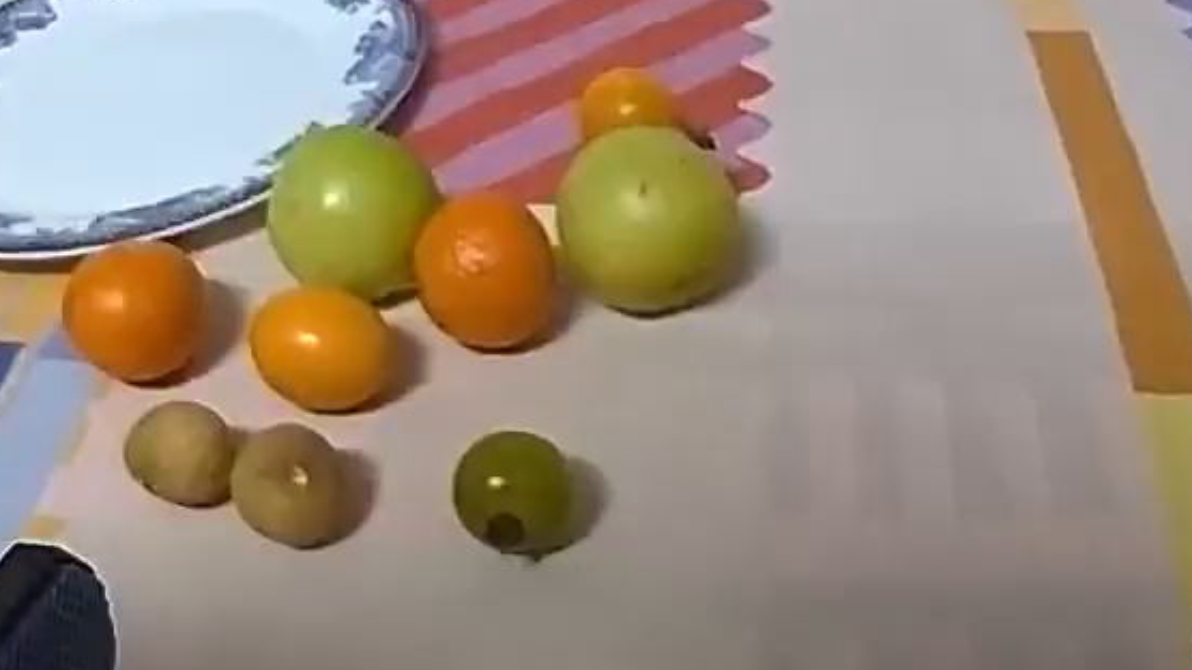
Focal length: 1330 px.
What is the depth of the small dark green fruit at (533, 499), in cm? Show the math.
Real size ≈ 3.0 cm
Edge pixels: (456, 469), (582, 519)
Apparent size = √((582 − 456)² + (519 − 469)²) = 136 px
Distance from the camera = focal length × real size / apparent size = 1330 × 3.0 / 136 = 29.3 cm
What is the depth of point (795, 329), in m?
0.36
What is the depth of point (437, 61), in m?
0.49
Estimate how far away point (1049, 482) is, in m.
0.31
